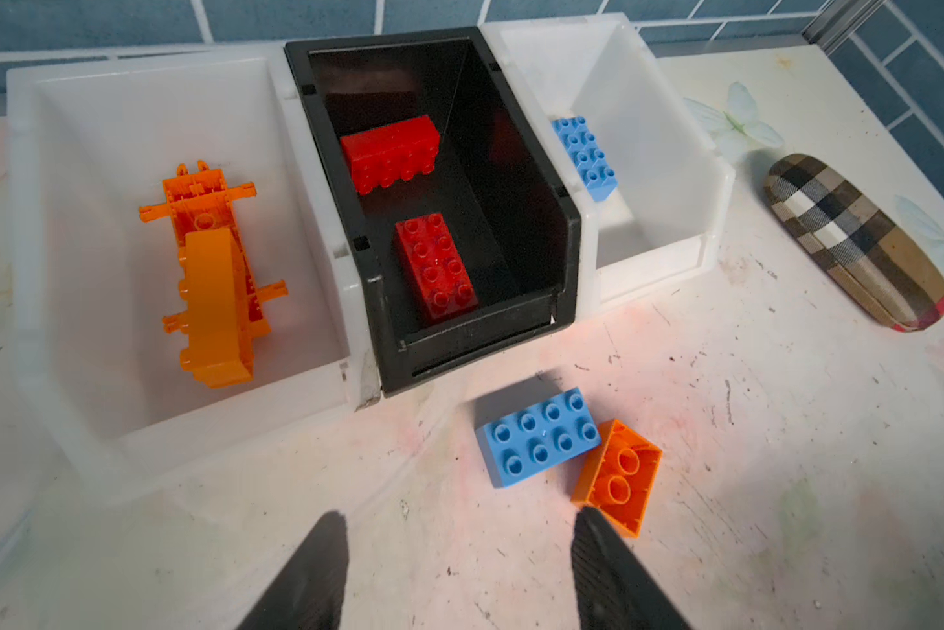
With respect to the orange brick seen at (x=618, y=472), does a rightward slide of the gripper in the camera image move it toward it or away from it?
toward it
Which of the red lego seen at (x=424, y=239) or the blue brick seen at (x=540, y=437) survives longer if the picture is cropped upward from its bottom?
the red lego
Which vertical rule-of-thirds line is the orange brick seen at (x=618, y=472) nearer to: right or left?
right
